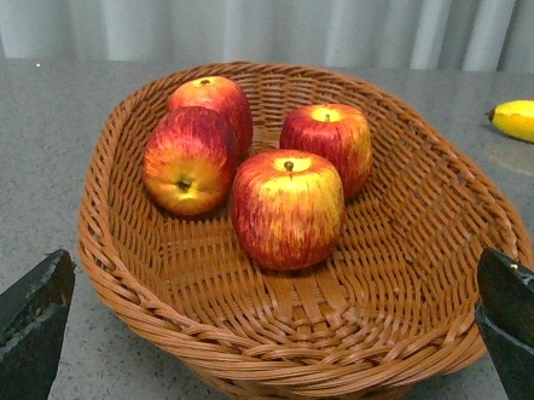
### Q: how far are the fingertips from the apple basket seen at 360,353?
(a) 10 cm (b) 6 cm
(a) 10 cm

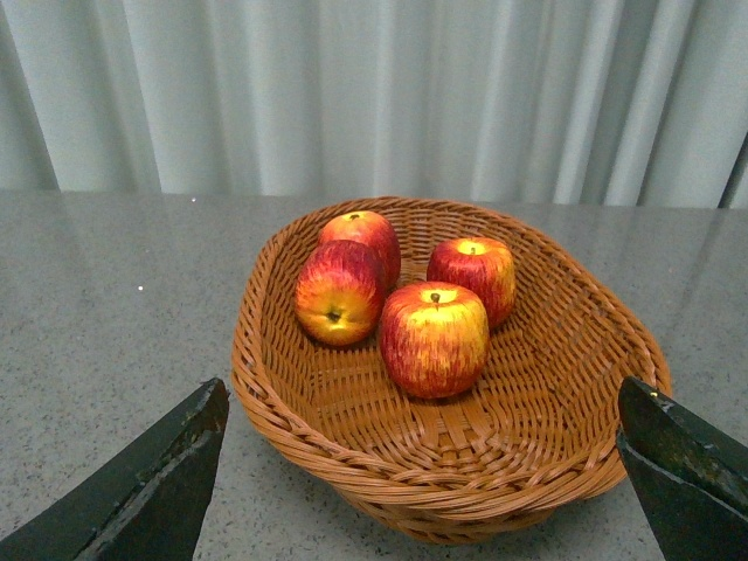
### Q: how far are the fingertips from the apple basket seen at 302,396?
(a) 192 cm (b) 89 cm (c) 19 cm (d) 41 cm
(c) 19 cm

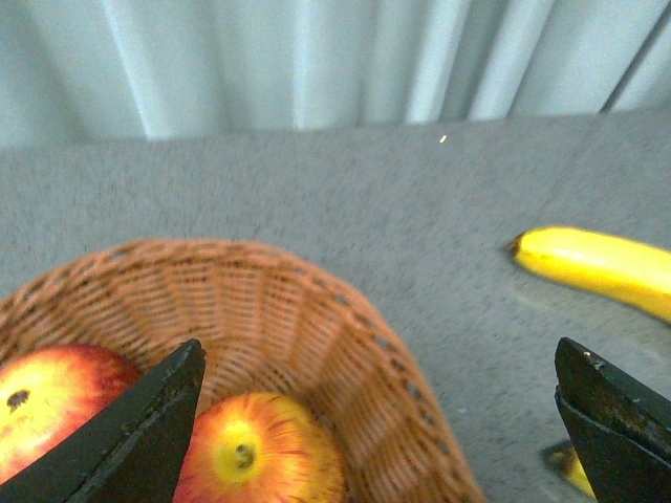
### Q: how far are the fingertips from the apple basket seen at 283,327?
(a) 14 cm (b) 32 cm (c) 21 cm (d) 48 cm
(a) 14 cm

